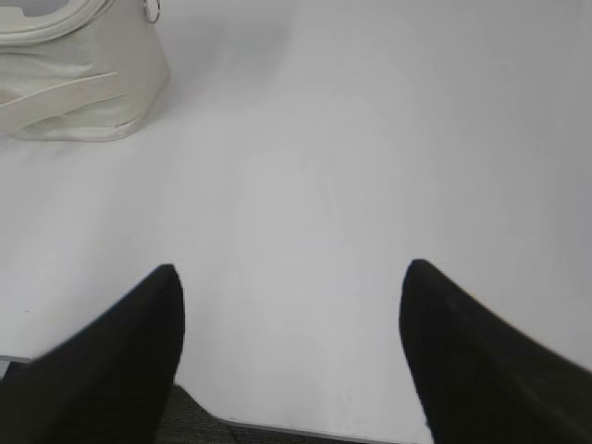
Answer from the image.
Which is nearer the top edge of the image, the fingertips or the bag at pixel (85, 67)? The bag at pixel (85, 67).
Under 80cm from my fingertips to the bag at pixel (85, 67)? Yes.
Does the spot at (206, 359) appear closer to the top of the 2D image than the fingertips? No.
